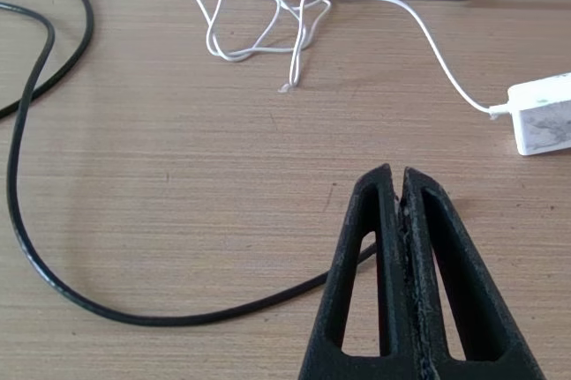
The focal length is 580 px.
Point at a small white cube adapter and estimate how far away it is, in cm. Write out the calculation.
Position in the image: (552, 103)
Endpoints: (539, 79), (555, 150)
Size in the image = √((555 - 539)² + (150 - 79)²) = 73 px
Physical size ≈ 5.4 cm
Distance = focal length · physical size / size in the image = 580 · 5.4 / 73 = 42.9 cm
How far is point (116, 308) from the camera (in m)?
0.34
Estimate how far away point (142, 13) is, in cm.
56.5
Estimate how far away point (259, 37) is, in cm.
54.1
